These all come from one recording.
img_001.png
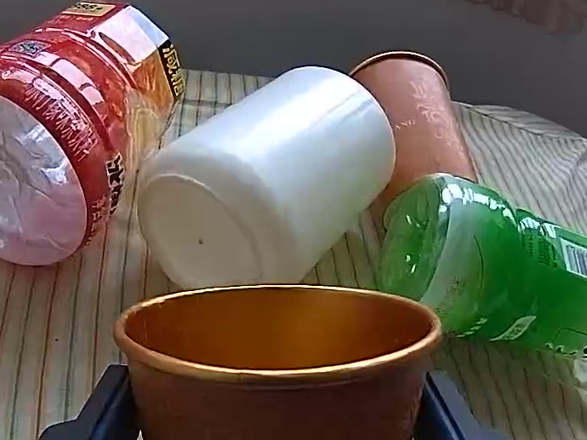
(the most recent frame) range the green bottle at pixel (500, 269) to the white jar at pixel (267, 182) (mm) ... 95
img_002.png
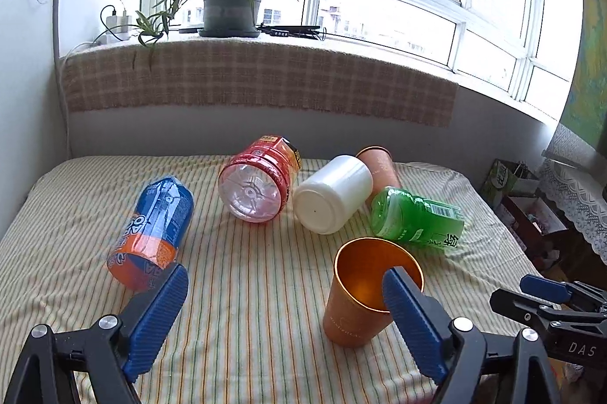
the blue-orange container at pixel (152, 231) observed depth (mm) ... 225
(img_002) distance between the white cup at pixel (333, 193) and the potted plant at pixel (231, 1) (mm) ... 474
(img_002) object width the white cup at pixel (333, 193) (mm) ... 64
